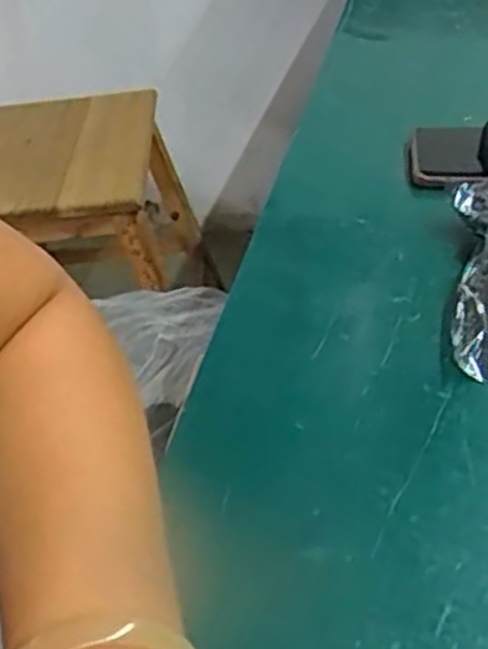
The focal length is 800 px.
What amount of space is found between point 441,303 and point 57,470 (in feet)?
0.793

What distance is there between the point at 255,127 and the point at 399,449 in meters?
1.316

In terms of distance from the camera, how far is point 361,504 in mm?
344

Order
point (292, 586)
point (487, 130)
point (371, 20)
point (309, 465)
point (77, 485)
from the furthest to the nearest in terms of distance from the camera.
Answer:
point (371, 20) → point (487, 130) → point (309, 465) → point (292, 586) → point (77, 485)

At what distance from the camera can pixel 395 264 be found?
1.582 feet

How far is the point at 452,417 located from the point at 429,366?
34 millimetres

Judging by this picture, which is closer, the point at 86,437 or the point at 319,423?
the point at 86,437

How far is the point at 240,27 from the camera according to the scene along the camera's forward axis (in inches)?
57.54

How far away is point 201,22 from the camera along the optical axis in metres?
1.501

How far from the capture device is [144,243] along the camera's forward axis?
104.5 centimetres

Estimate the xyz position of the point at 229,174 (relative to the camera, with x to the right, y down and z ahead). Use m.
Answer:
(-0.033, -0.326, 1.710)

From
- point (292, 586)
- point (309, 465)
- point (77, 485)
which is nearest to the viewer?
point (77, 485)

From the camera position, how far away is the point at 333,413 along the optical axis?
0.383 metres

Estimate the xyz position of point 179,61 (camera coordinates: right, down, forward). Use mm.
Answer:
(-132, -537, 1586)

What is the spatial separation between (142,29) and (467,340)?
135.0 cm

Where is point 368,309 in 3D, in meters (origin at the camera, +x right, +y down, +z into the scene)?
(0.068, -0.009, 0.447)

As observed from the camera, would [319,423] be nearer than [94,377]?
No

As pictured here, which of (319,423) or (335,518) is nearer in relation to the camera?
(335,518)

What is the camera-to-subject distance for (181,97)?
1631 mm

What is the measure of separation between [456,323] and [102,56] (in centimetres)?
139.2

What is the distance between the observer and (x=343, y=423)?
378 mm

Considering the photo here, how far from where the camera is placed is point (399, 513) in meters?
0.340

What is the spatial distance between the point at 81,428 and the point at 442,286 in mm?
241
